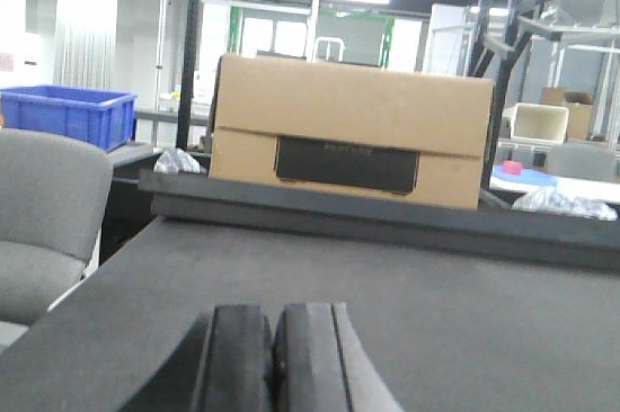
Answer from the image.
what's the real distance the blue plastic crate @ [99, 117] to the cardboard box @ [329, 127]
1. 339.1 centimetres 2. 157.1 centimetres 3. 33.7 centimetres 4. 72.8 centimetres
4.
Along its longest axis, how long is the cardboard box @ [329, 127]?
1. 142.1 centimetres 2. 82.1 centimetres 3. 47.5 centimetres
3.
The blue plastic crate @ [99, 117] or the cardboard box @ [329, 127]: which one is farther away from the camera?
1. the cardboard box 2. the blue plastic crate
2.
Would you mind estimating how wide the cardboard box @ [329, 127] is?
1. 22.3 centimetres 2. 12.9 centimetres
1.
